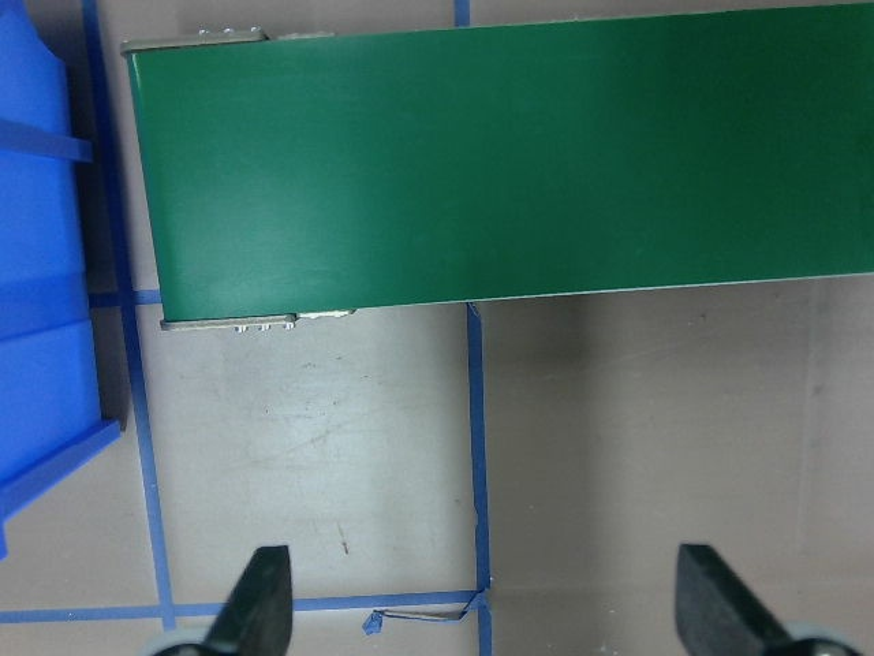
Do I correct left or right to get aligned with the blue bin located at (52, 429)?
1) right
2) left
2
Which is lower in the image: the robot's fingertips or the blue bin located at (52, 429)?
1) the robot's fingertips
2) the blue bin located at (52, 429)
1
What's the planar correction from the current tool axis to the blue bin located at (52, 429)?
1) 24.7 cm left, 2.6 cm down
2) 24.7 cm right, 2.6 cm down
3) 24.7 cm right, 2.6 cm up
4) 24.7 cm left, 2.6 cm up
1
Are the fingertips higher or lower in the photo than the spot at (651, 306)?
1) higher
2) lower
2
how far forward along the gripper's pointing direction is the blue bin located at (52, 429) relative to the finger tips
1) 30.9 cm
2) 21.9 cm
2
